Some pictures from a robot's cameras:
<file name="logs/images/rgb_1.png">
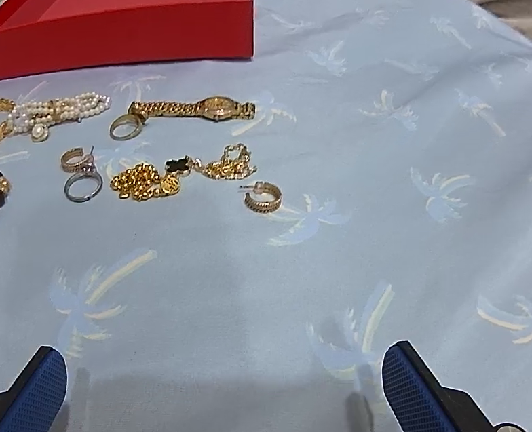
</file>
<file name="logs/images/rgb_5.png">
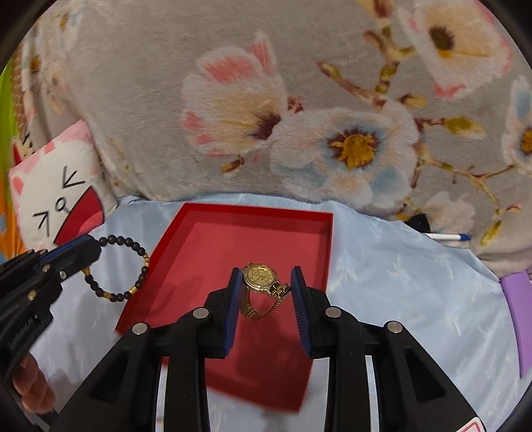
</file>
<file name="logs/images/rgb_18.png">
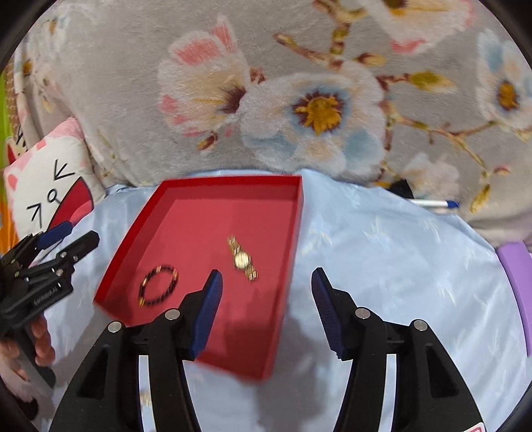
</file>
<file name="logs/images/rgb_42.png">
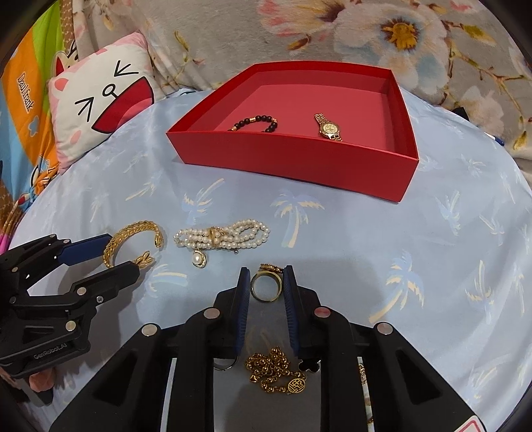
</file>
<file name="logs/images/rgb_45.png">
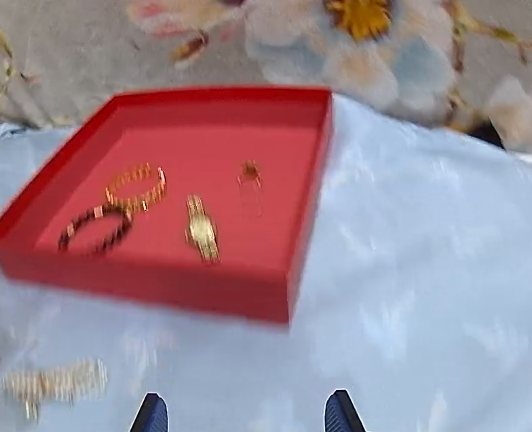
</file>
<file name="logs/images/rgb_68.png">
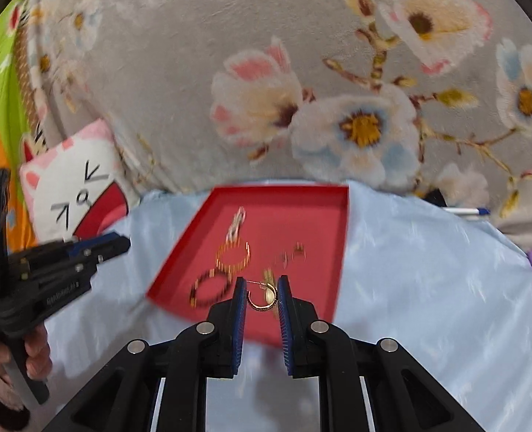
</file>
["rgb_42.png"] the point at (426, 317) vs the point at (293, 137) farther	the point at (293, 137)
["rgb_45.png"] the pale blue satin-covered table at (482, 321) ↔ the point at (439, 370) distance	0.057 metres
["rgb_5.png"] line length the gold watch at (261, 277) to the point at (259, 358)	0.146 metres
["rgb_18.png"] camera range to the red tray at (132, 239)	0.268 metres
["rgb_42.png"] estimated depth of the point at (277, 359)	0.095 metres
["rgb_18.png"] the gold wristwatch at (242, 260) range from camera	0.253 metres
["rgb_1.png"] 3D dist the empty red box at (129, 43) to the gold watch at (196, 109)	0.097 metres
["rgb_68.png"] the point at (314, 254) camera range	0.313 metres
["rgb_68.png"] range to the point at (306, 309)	0.086 metres
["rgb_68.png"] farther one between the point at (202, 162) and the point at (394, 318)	the point at (202, 162)
